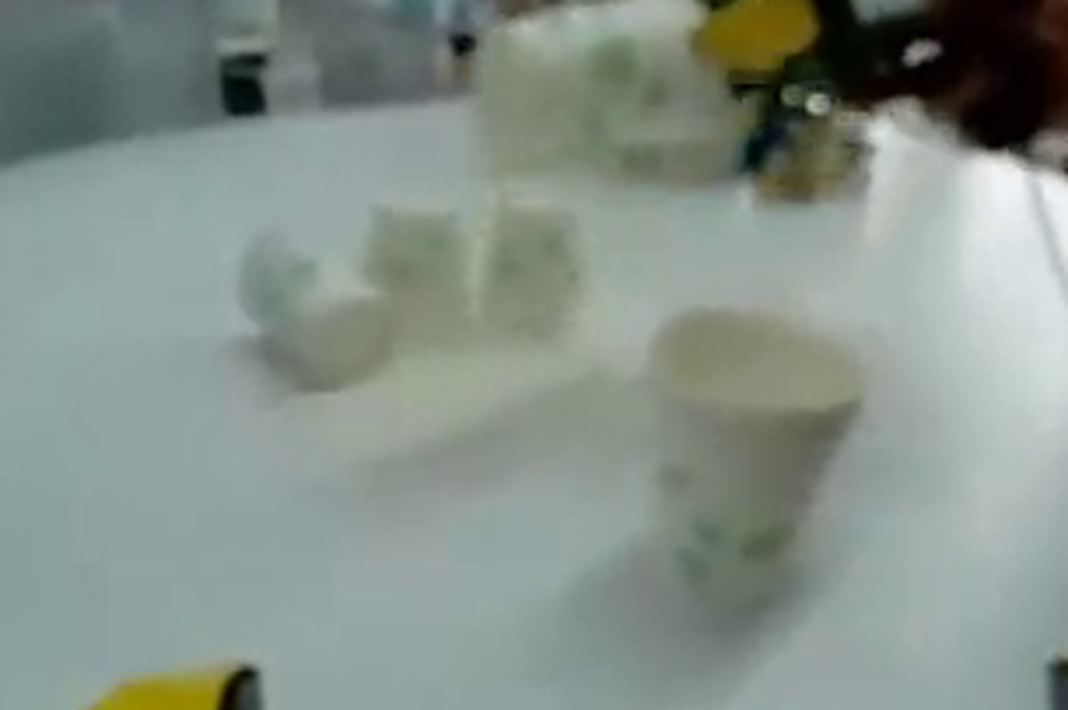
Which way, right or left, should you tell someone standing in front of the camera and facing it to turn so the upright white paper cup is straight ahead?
left
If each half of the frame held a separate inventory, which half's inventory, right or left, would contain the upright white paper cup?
right
